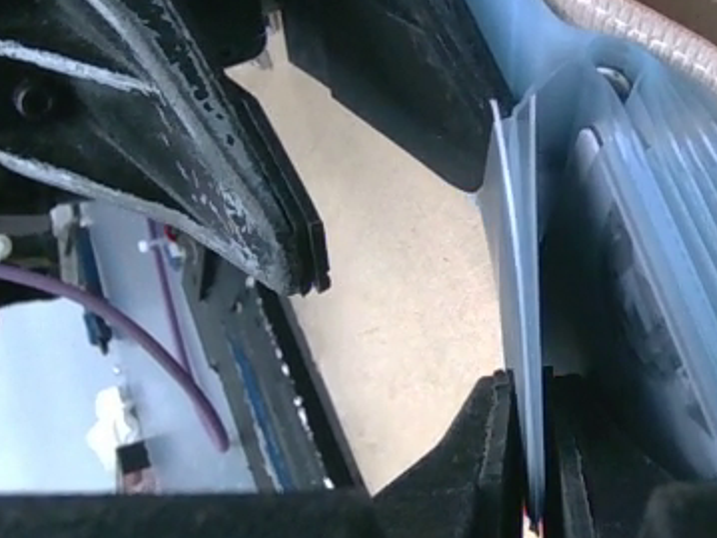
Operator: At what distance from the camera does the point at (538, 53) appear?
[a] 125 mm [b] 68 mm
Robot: [a] 125 mm
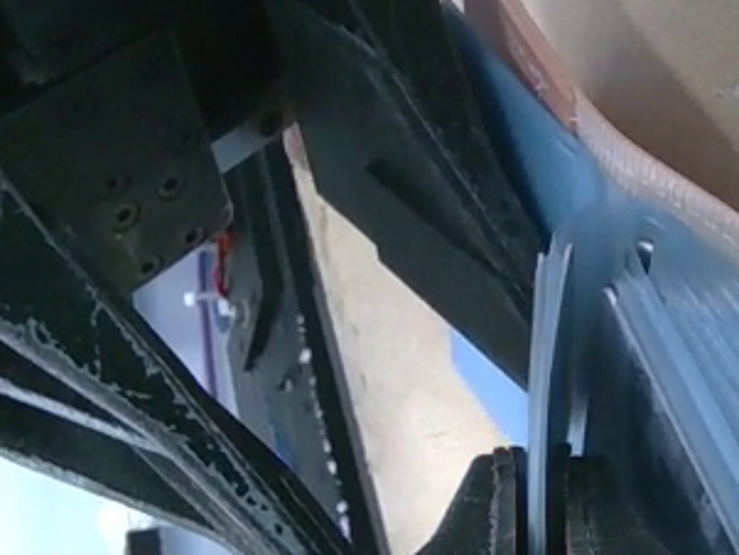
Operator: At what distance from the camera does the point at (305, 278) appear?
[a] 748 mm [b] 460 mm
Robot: [b] 460 mm
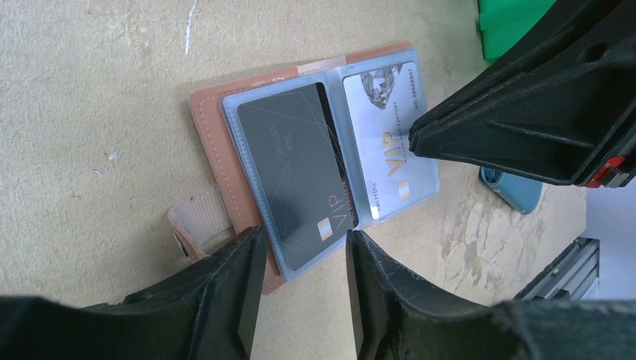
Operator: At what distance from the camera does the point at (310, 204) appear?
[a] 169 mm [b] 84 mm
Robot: [a] 169 mm
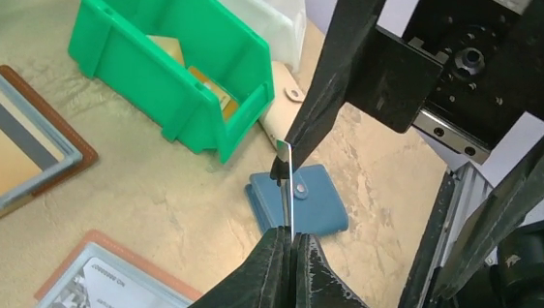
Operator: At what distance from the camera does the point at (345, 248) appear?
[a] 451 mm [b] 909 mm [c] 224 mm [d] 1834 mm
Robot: [a] 451 mm
